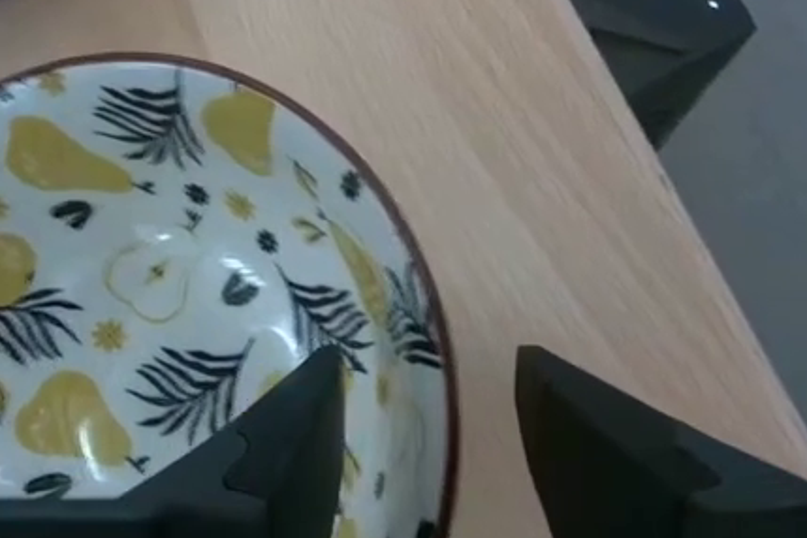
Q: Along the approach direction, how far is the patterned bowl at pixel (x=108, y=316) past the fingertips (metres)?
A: 0.028 metres forward.
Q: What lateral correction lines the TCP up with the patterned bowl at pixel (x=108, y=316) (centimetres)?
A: 6.9 centimetres left, approximately.
